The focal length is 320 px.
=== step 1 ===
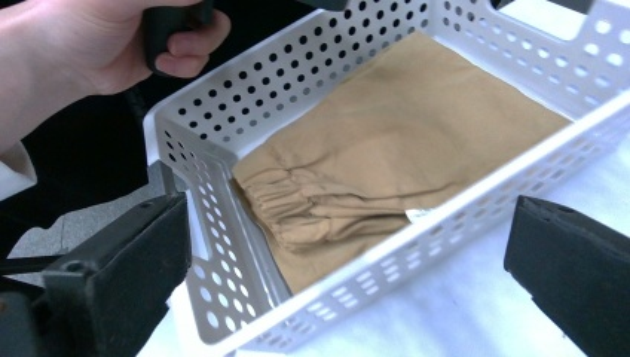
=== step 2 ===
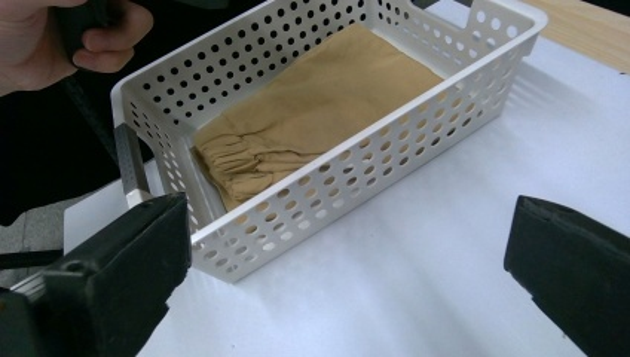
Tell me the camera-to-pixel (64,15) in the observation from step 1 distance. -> 162 mm
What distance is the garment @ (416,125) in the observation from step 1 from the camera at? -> 253 mm
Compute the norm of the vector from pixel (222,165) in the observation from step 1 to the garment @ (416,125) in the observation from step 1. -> 182 mm
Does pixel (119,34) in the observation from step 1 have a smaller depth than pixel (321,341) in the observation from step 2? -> yes
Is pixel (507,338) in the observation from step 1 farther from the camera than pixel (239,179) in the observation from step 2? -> no
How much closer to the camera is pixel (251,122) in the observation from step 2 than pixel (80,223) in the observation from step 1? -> 1000 mm
